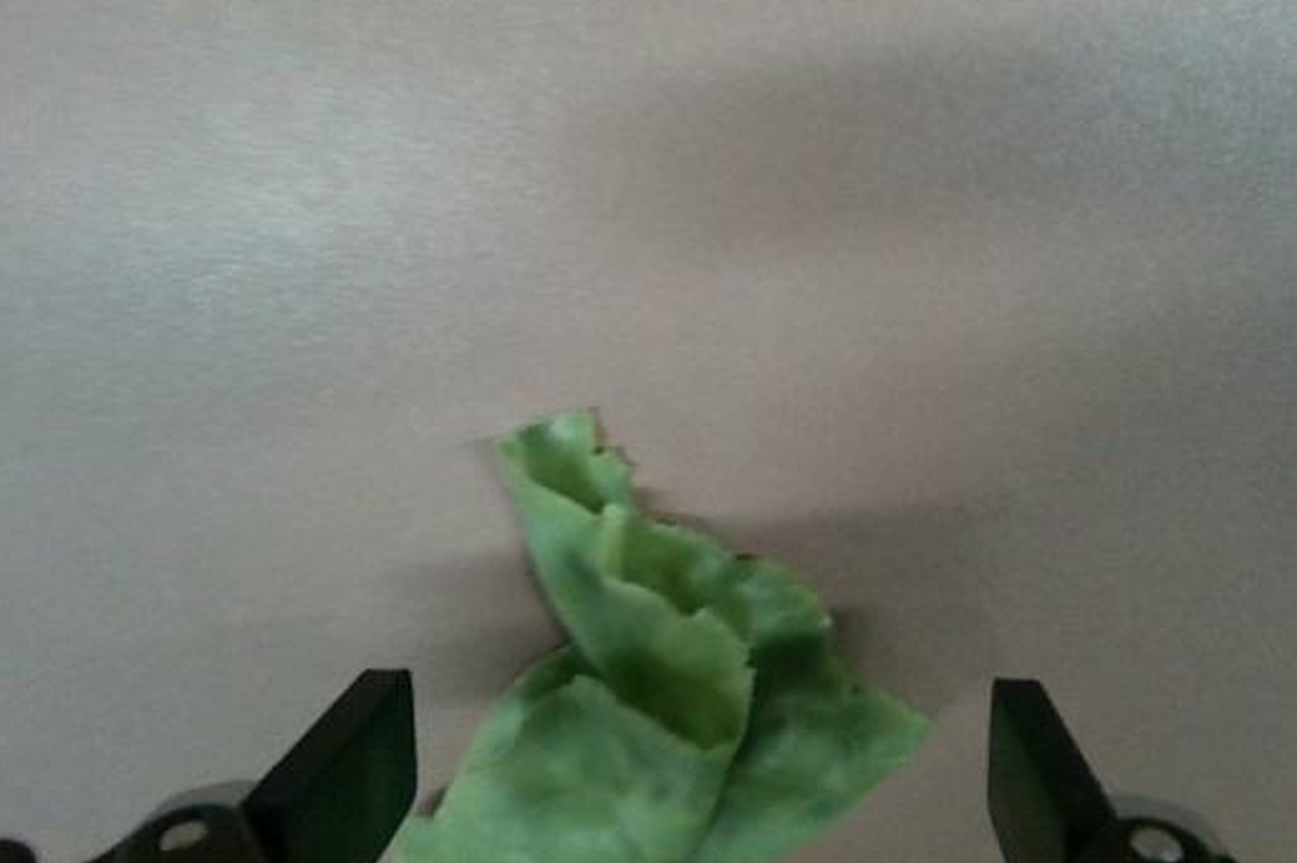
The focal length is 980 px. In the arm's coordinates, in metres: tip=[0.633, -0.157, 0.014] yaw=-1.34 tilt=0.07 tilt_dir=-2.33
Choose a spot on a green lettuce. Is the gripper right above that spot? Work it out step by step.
Green lettuce: at (657, 750)
Where the gripper would land: (703, 726)
Error right in the picture ≈ -0.008 m
Error up in the picture ≈ -0.002 m
Picture right, in the arm's axes = (cos(yaw), sin(yaw)) = (cos(-1.34), sin(-1.34)) = (0.229, -0.973)
Picture up, in the arm's axes = (-sin(yaw), cos(yaw)) = (0.973, 0.229)
Move = error right × picture right + error up × picture up = -0.008 × (0.229, -0.973) + (-0.002) × (0.973, 0.229) = (-0.004, 0.007) m
Target = tip + move = (0.633, -0.157) + (-0.004, 0.007) = (0.629, -0.150) m
Distance to move = √((-0.004)² + 0.007²) = 0.008 m
Lined up (within 0.02 m)? 0.008 < 0.02, so yes
